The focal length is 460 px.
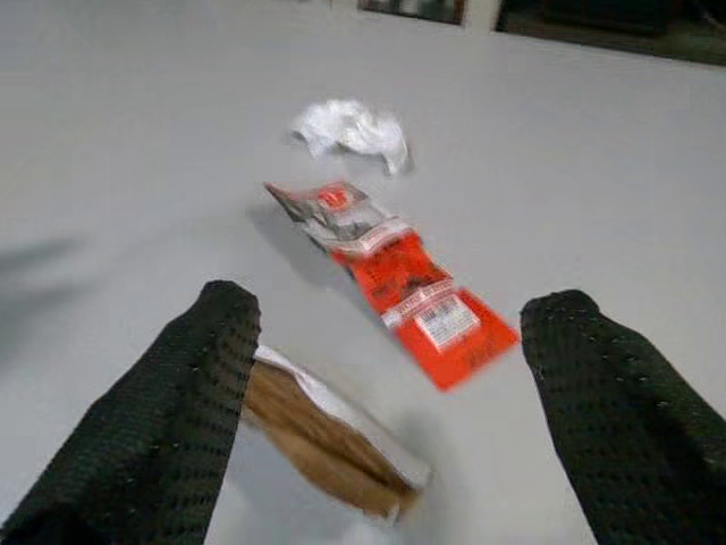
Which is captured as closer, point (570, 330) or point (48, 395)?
point (570, 330)

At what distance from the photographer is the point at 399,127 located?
1.169 feet

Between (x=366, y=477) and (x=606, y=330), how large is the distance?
0.377ft

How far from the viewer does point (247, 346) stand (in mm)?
93

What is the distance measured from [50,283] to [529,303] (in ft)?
0.79

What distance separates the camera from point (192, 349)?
0.238 ft

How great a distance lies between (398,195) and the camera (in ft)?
0.99

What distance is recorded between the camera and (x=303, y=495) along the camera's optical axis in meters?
0.17

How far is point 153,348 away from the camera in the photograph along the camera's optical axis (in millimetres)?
73

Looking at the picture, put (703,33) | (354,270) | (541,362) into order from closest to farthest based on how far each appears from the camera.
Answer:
(541,362)
(354,270)
(703,33)

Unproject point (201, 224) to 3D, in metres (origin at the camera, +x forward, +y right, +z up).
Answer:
(0.275, -0.095, 0.027)

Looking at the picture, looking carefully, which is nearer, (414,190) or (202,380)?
(202,380)

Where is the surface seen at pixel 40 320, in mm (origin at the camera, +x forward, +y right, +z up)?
(219, -153, -24)

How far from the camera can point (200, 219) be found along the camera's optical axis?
0.28 m

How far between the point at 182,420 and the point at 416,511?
0.414ft

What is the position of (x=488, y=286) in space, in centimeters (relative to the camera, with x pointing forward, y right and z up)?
(24.1, 6.7, -0.9)

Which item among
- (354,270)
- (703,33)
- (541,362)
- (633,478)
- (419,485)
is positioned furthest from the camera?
(703,33)

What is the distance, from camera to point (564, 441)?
8.3 centimetres

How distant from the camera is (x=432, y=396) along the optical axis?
7.69 inches

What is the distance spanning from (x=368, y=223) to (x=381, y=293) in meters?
0.06

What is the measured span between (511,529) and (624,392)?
116 millimetres

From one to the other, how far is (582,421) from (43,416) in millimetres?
200

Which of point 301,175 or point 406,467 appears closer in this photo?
point 406,467
